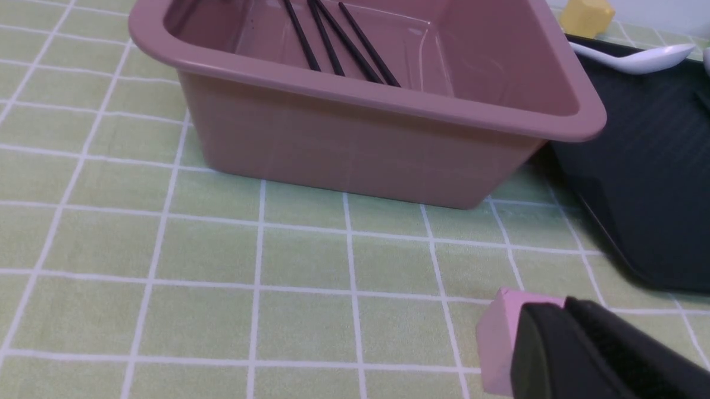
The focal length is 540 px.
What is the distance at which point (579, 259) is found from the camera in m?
0.323

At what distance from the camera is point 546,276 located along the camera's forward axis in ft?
1.008

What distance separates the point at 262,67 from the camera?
0.230 meters

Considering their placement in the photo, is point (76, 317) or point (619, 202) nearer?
point (76, 317)

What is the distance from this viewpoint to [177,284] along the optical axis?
0.249 m

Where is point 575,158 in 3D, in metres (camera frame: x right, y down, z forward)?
(0.155, -0.029, 0.382)

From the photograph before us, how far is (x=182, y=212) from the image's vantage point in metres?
0.280

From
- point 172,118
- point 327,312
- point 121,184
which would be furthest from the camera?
point 172,118

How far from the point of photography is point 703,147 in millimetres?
445

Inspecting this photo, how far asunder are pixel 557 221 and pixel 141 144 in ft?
0.843

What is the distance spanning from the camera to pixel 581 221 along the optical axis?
34.8 centimetres

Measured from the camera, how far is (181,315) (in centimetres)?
23.9

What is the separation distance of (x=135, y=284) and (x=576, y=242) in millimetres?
252

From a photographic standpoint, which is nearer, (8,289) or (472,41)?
(8,289)

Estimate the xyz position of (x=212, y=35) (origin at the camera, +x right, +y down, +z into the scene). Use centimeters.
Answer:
(-8.8, -10.2, 33.4)

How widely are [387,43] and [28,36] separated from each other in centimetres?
26.3

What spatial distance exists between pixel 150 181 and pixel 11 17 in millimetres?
185

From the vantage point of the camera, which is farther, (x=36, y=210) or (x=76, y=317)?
(x=36, y=210)

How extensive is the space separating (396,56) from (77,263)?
0.970 ft

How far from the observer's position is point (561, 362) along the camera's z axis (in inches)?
3.62

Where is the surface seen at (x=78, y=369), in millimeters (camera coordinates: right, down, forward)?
(-110, 68, 213)

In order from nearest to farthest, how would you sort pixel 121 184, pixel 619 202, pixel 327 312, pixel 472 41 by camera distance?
pixel 327 312 → pixel 121 184 → pixel 619 202 → pixel 472 41

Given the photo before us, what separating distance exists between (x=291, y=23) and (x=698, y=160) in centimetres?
34.3
